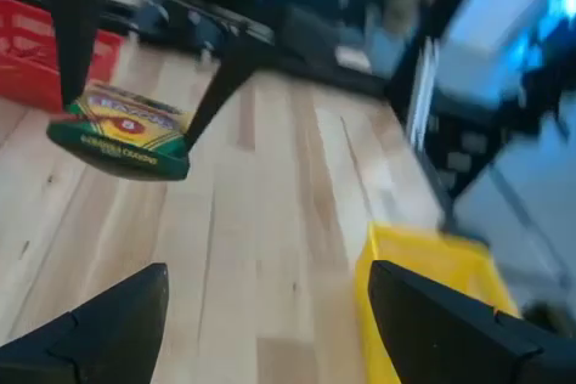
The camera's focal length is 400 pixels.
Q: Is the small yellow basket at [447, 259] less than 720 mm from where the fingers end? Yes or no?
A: Yes
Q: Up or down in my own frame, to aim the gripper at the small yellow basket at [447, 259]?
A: Down
